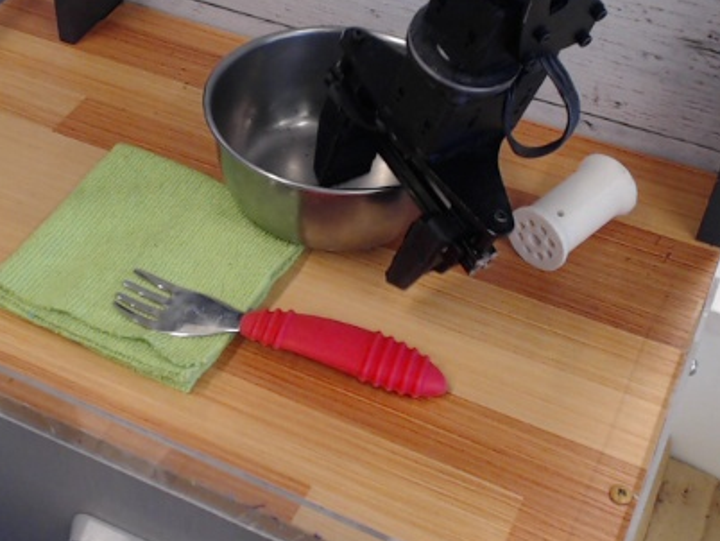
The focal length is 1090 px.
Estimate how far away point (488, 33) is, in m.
0.337
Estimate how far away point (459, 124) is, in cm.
37.9
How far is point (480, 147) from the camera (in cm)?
40.1
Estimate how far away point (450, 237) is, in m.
0.393
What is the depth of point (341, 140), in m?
0.430
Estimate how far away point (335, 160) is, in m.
0.442
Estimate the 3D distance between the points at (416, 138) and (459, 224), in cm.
3.5
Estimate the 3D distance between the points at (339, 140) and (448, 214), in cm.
5.9
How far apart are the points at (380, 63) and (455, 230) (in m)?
0.071
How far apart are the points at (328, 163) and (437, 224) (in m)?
0.066
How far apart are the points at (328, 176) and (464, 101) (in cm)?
9.9
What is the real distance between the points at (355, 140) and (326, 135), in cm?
1.4
